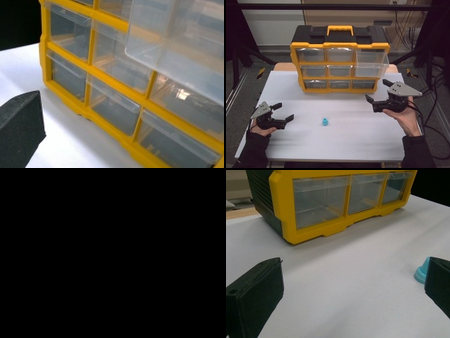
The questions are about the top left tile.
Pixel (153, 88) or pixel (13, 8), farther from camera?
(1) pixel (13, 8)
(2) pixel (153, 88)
(1)
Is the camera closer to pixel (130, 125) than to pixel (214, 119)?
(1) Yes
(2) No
(2)
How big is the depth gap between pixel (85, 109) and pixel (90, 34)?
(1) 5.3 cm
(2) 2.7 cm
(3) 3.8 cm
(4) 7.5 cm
(4)
